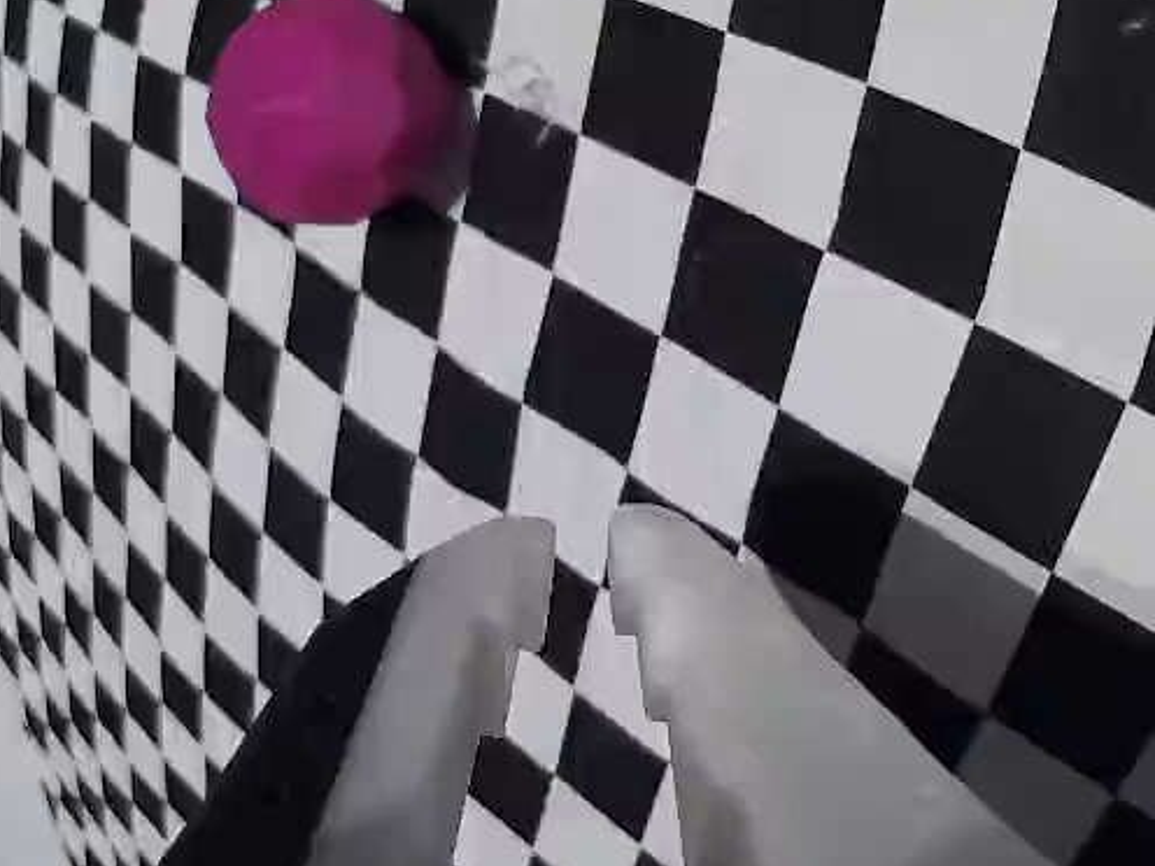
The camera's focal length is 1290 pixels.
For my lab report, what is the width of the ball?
33 millimetres
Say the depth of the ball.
165 millimetres
